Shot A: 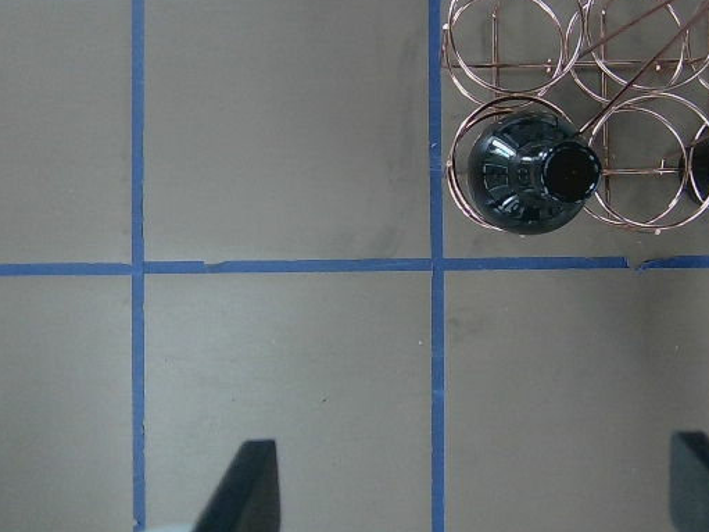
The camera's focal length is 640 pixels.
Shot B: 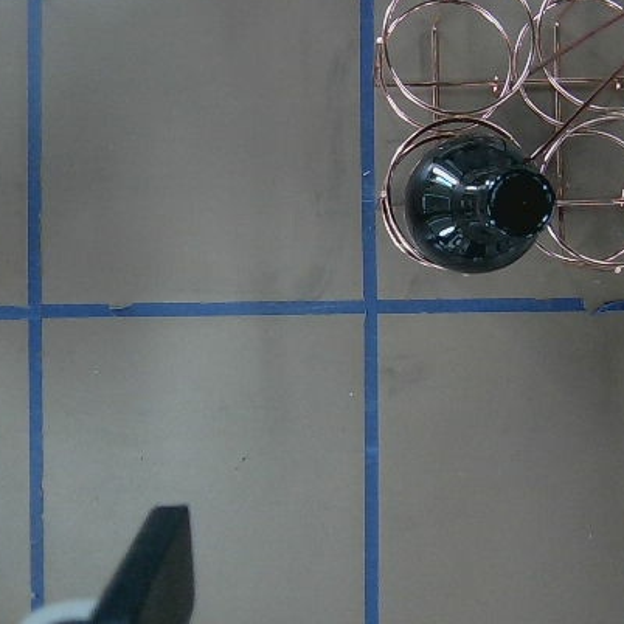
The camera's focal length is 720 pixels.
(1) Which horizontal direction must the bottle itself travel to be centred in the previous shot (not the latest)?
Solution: left
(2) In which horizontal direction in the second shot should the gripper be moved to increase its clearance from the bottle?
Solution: left
